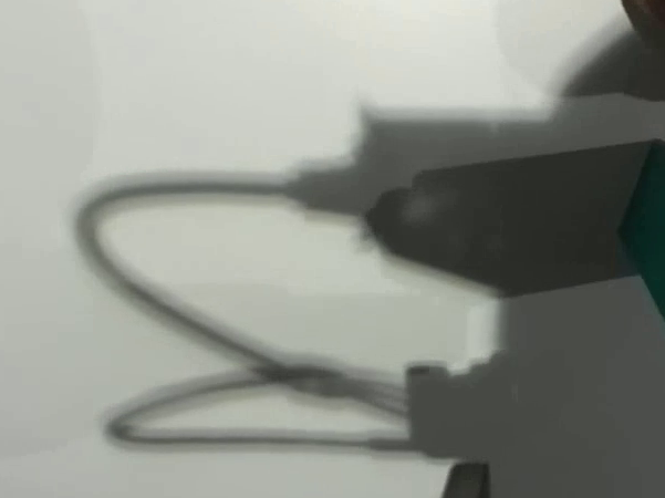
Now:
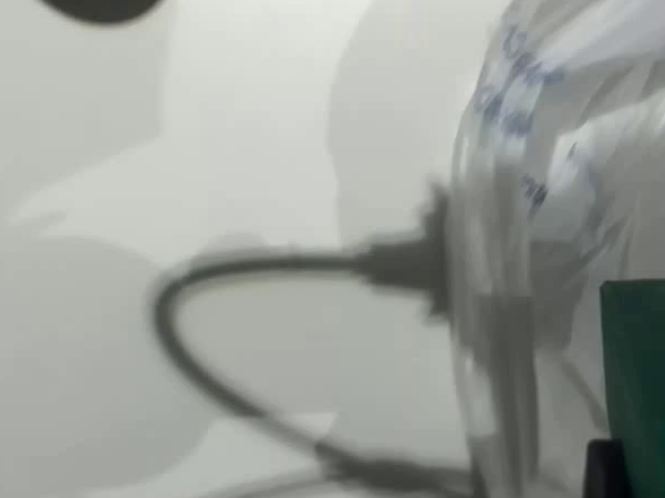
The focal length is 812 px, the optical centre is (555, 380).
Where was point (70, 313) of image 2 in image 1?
out of view
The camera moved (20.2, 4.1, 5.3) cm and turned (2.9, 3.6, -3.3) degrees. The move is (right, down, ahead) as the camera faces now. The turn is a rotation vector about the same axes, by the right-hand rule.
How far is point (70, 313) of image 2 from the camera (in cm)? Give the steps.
Same point in image 1: out of view, so can't triangulate
Estimated depth ≈ 26.0 cm
